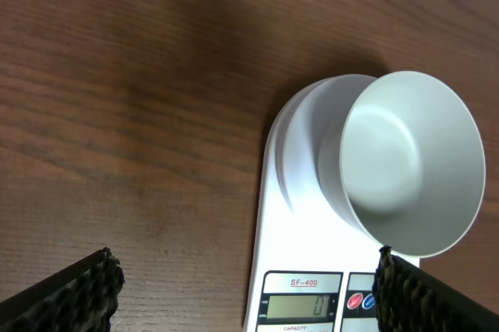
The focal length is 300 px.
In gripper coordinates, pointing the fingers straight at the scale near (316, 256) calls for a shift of 0.052 m to the right and 0.092 m down.
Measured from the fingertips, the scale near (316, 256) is 0.149 m away.
